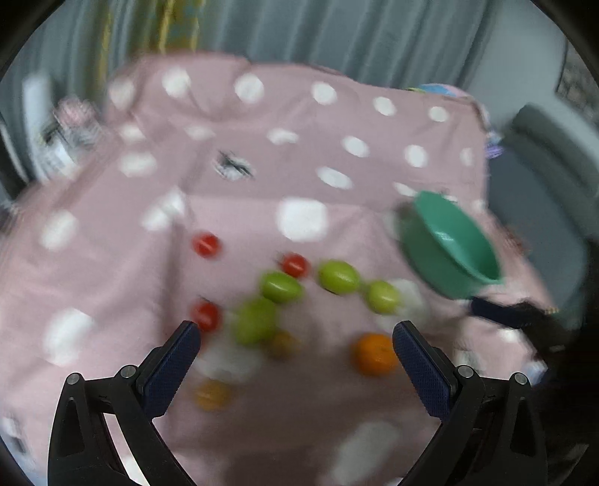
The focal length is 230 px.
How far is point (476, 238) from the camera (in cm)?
34.7
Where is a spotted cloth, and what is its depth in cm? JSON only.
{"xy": [271, 159], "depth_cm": 42.3}
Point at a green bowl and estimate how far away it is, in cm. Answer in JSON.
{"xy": [446, 247], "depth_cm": 24.6}
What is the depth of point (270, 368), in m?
0.187
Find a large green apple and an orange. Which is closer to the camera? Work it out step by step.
Large green apple: pixel (337, 276), depth ~ 24.0 cm
Orange: pixel (375, 358), depth ~ 18.0 cm
Depths: 18.0 < 24.0
Closer to the camera: orange
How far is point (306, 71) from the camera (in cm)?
47.4
